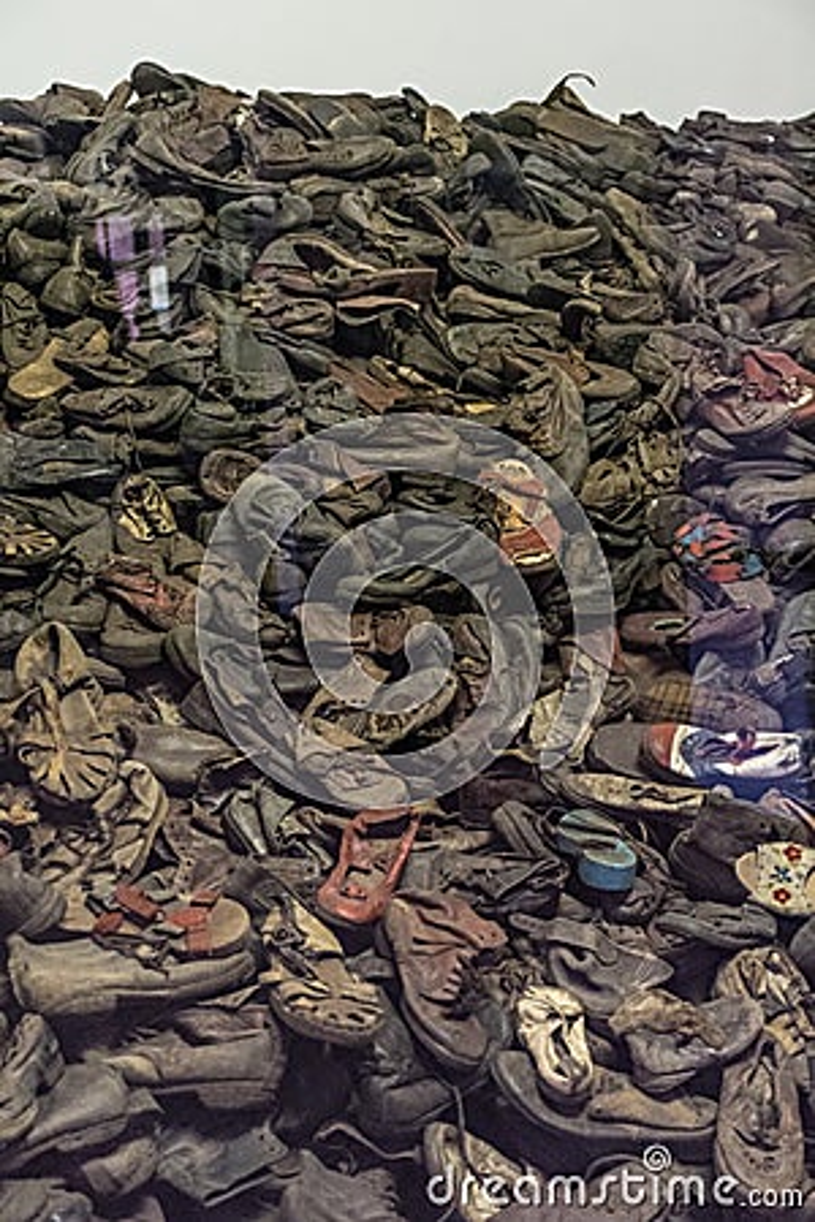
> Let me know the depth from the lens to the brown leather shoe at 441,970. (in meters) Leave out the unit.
4.05
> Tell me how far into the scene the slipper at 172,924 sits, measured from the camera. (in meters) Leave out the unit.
4.08
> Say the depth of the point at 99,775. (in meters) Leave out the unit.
4.28
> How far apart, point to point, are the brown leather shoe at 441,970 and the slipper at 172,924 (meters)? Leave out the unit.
0.36
